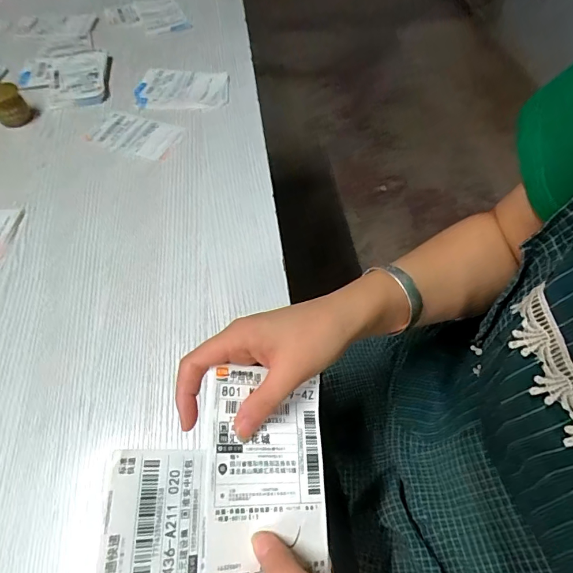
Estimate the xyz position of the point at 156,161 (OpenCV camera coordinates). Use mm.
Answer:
(-173, -165, 548)

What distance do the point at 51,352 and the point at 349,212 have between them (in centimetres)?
114.9

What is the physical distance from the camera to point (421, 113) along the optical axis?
1708 millimetres

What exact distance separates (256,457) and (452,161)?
1.594m

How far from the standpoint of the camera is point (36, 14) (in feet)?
2.446

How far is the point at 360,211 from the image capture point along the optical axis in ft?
4.623

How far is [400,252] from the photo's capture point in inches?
53.65

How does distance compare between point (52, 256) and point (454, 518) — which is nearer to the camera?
point (454, 518)

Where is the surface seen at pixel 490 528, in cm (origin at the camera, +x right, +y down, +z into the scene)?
(15.9, 18.9, 32.2)

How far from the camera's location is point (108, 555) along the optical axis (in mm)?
208

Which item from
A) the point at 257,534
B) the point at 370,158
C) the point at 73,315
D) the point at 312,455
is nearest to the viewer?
the point at 257,534

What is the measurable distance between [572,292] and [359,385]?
24.8 cm

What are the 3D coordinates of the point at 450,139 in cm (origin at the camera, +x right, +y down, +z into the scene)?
(66.6, -59.3, 169.5)

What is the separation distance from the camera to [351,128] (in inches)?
64.22

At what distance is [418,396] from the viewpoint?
0.426 metres

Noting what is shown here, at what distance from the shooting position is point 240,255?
1.528 feet

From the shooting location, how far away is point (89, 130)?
58.1 cm

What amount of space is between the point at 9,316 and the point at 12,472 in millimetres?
154

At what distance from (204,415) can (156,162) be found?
39.7 cm

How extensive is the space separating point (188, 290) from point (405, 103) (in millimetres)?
1578

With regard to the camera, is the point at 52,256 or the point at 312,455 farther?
the point at 52,256

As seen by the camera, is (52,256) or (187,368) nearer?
(187,368)

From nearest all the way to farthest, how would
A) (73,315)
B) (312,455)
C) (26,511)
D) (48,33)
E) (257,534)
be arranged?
(257,534) → (312,455) → (26,511) → (73,315) → (48,33)
